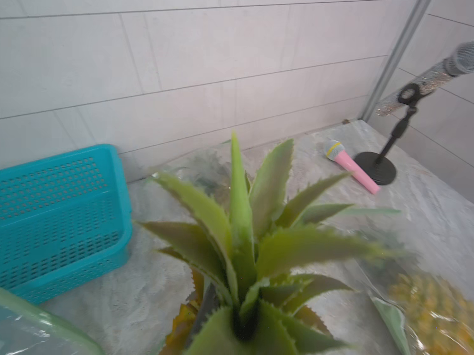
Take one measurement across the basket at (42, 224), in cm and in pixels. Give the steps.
Actual size: about 24.2 cm
Opposite edges: (23, 164), (57, 295)
Apparent size = sqrt((57 - 23)^2 + (295 - 164)^2) = 135 px
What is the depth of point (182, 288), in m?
0.368
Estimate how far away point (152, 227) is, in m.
0.084
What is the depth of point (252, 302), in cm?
8.0
